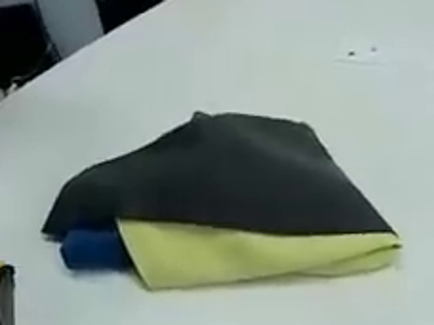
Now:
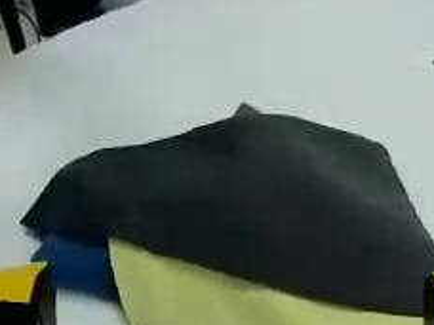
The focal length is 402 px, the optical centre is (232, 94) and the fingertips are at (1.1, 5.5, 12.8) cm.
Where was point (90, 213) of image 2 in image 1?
[98, 208]
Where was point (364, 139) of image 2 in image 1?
[293, 122]
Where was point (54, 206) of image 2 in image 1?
[66, 212]
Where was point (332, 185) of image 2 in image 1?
[271, 156]
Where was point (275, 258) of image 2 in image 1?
[243, 211]
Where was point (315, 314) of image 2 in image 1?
[275, 244]
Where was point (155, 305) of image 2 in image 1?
[160, 263]
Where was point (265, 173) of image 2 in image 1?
[223, 157]
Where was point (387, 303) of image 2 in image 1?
[325, 229]
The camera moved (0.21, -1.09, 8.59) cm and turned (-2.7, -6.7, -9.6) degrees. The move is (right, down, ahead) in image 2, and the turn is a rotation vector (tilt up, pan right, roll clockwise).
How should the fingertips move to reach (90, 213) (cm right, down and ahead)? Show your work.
In image 1: (98, 208)
Lens distortion: large, but it has little effect on this depth
With the camera's turn undone = (98, 208) rotated by (2.7, 6.7, 9.6) degrees = (135, 165)
Parallax in y = 165 − 213 = -48 px
Pixels from centre = 165 − 94 = 71 px
Depth = (focal length × move down − pixels from centre × move ahead) ÷ parallax = (402 × (-1.09) − 71 × 8.59) ÷ (-48) = (-438.18 − 609.89) ÷ (-48) = -1048.07 ÷ (-48) = 21.8 cm
Right of the camera ≈ -8.4 cm
Down from the camera ≈ 7.0 cm
From the fingertips = (right, down, depth) − fingertips = (-8.4, 7.0, 21.8) − (1.1, 5.5, 12.8) = (-9.5, 1.5, 9.0) cm
Between the fingers? no
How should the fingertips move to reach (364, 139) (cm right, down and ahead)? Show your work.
In image 1: (293, 122)
Lens distortion: too large to triangulate
Depth by eye ≈ 26.9 cm
Right of the camera ≈ 9.2 cm
Down from the camera ≈ 3.1 cm
From the fingertips = (right, down, depth) − fingertips = (9.2, 3.1, 26.9) − (1.1, 5.5, 12.8) = (8.1, -2.4, 14.1) cm
Between the fingers? no
